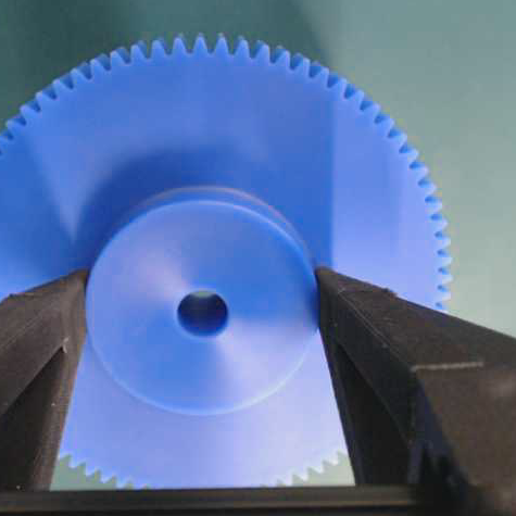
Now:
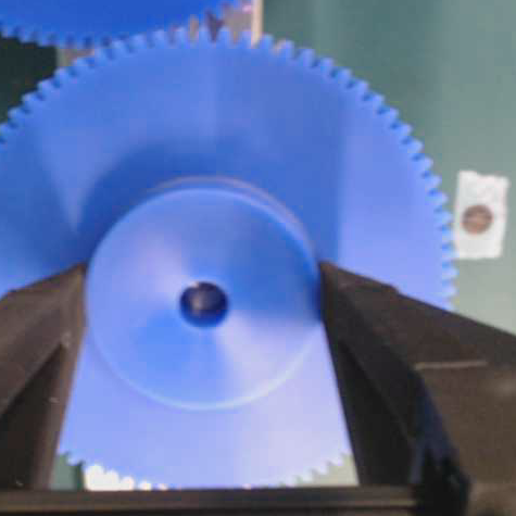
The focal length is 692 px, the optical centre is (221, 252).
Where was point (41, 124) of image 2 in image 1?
moved
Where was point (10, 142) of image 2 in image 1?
moved
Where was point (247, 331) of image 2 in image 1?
moved
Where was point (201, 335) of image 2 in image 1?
moved
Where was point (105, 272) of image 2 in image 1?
moved
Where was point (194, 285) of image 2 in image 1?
moved
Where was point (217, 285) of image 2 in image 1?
moved
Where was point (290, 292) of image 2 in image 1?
moved
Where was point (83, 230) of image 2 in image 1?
moved
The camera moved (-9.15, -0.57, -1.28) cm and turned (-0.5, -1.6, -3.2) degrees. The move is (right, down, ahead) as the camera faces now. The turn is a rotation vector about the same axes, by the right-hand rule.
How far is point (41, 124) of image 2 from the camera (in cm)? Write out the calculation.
Match in image 1: it moved, so can't triangulate
Depth ≈ 15.9 cm
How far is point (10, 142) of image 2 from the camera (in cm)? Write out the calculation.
Match in image 1: it moved, so can't triangulate
Depth ≈ 16.0 cm
